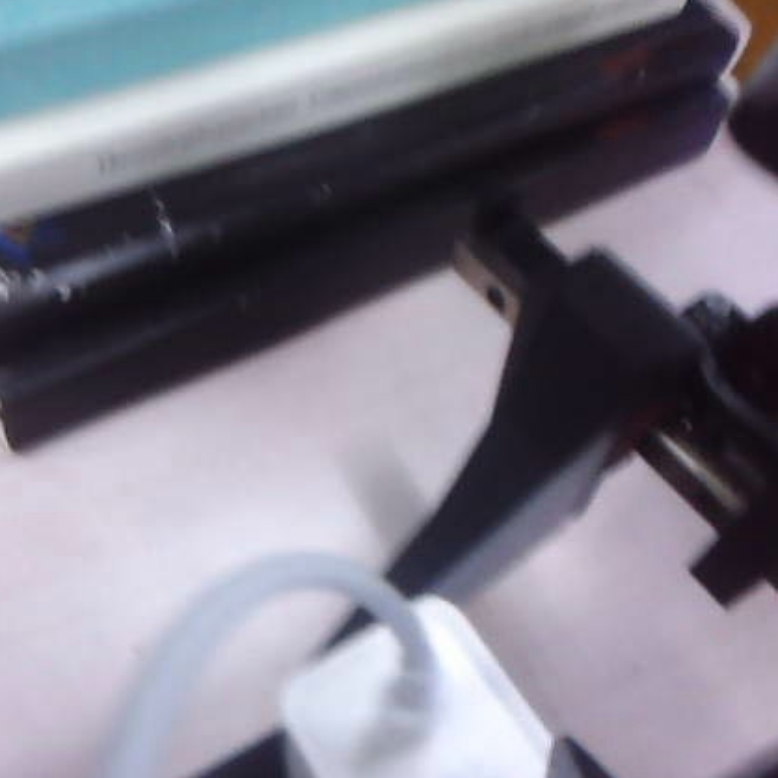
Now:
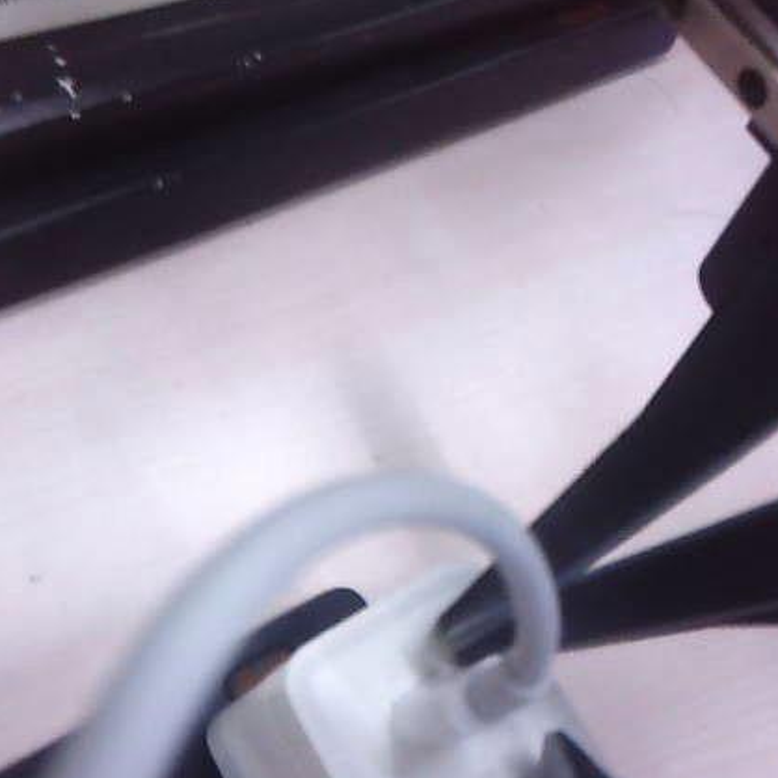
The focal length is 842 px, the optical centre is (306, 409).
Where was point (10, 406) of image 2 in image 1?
[116, 498]
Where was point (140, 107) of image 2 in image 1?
[227, 238]
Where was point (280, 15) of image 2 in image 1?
[344, 154]
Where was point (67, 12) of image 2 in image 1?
[166, 165]
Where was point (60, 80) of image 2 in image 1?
[162, 221]
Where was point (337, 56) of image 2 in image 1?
[395, 183]
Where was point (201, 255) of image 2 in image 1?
[280, 359]
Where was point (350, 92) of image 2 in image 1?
[408, 212]
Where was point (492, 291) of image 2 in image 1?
hidden
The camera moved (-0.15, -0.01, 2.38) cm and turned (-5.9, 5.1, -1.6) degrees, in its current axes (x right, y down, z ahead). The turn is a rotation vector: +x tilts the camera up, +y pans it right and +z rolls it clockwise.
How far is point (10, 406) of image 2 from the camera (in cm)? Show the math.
Same point in image 1: (116, 498)
Lens distortion: small
Corrected for the turn = (116, 498) rotated by (5.9, -5.1, 1.6) degrees = (35, 406)
Disparity in x = 35 - 10 = 25 px
Pixels from centre = 35 - 306 = -271 px
Depth = (focal length * move right - pixels from centre * move ahead) / disparity = (842 * (-0.15) - (-271) * 2.38) / 25 = (-126.3 - (-644.98)) / 25 = 518.68 / 25 = 20.7 cm
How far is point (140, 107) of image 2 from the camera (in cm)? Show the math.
Same point in image 1: (227, 238)
Lens distortion: small
Corrected for the turn = (227, 238) rotated by (5.9, -5.1, 1.6) degrees = (154, 139)
Disparity in y = 139 - 107 = 32 px
Pixels from centre = 139 - 409 = -270 px
Depth = (focal length * move down - pixels from centre * move ahead) / disparity = (842 * (-0.01) - (-270) * 2.38) / 32 = (-8.42 - (-642.6)) / 32 = 634.18 / 32 = 19.8 cm
